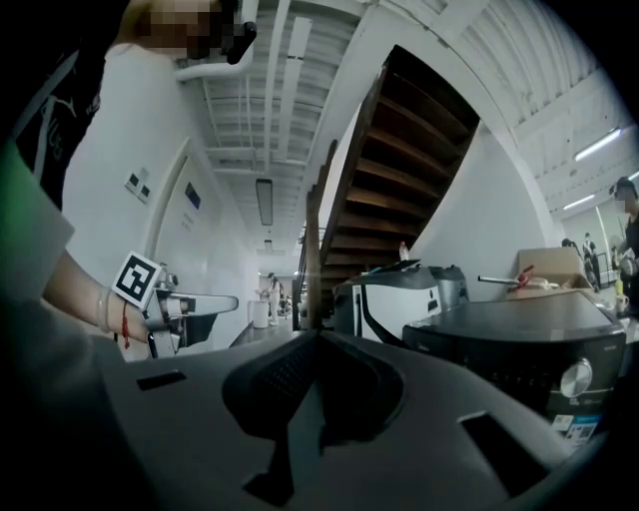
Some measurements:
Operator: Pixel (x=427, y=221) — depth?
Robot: approximately 1.65m
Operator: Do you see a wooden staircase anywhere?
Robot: yes
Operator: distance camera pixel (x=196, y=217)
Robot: approximately 1.17m
